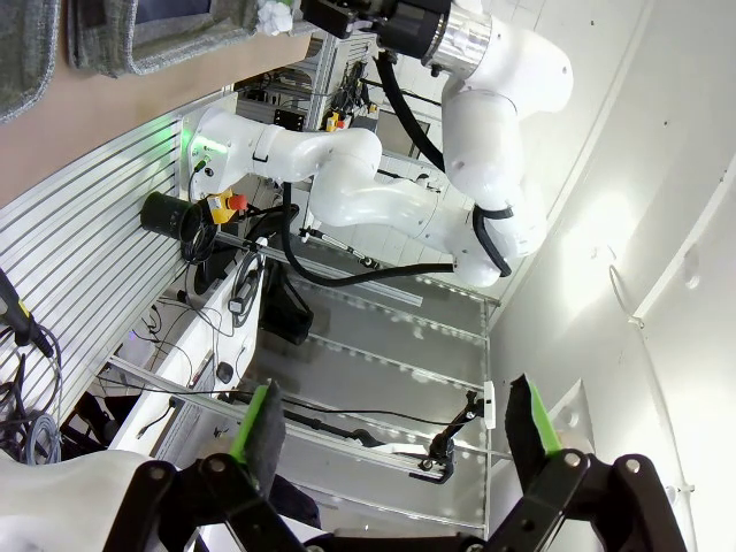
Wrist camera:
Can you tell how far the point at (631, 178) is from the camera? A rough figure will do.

The camera is 235cm from the point at (631, 178).

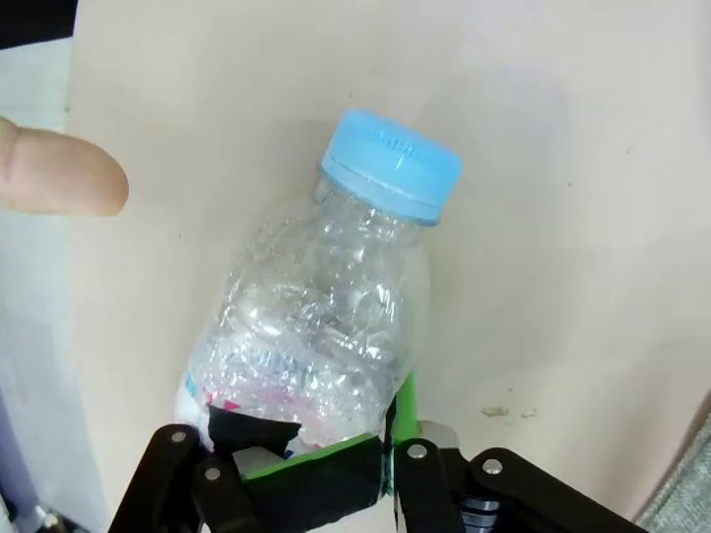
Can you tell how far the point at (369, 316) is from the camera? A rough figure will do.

The camera is 12cm from the point at (369, 316).

